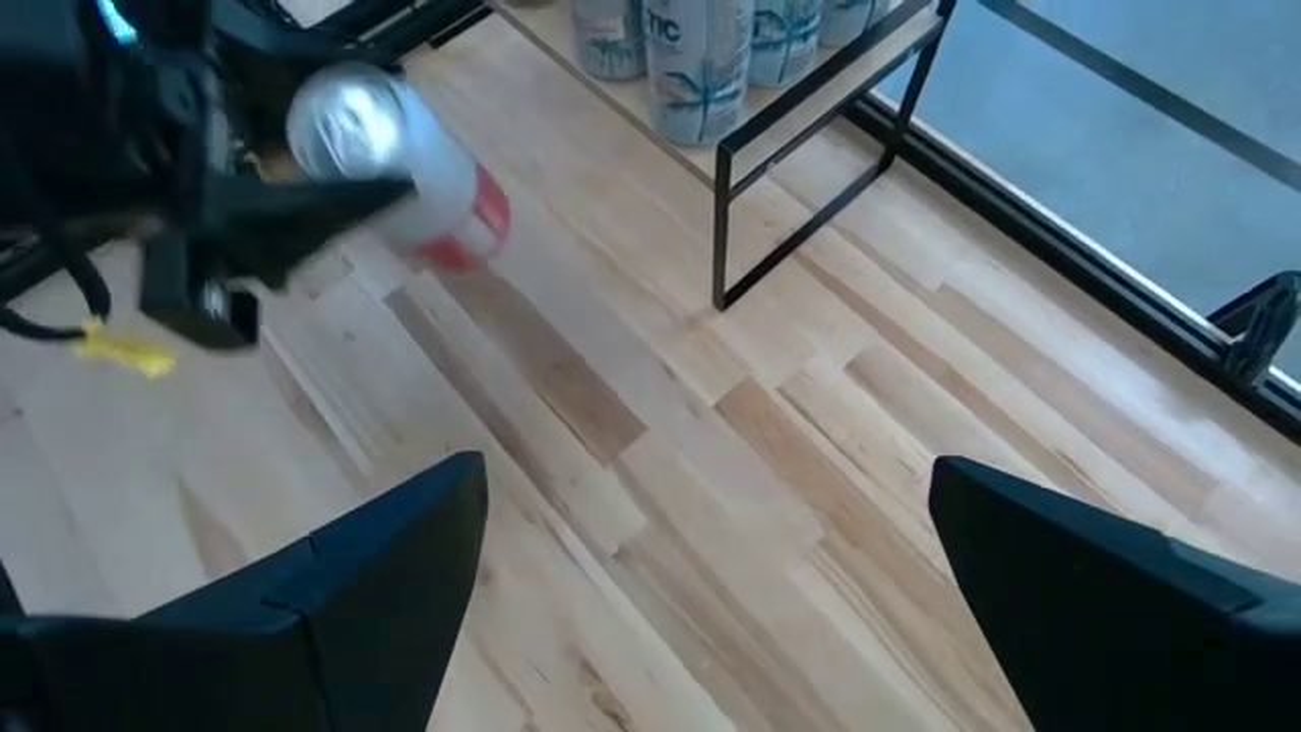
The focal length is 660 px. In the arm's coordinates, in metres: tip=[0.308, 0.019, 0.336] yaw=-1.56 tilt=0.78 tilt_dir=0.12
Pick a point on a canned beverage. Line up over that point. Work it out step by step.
Canned beverage: at (362, 129)
Where the gripper would land: (733, 610)
Error right in the picture: about -0.150 m
Error up in the picture: about 0.177 m
Picture right, in the arm's axes = (cos(yaw), sin(yaw)) = (cos(-1.56), sin(-1.56)) = (0.011, -1.000)
Picture up, in the arm's axes = (-sin(yaw), cos(yaw)) = (1.000, 0.011)
Move = error right * picture right + error up * picture up = -0.150 * (0.011, -1.000) + 0.177 * (1.000, 0.011) = (0.175, 0.152) m
Goal = tip + move = (0.308, 0.019) + (0.175, 0.152) = (0.483, 0.171) m
Length of the move = sqrt(0.175^2 + 0.152^2) = 0.232 m
Lined up before moving (within 0.02 m)? 0.232 >= 0.02, so no
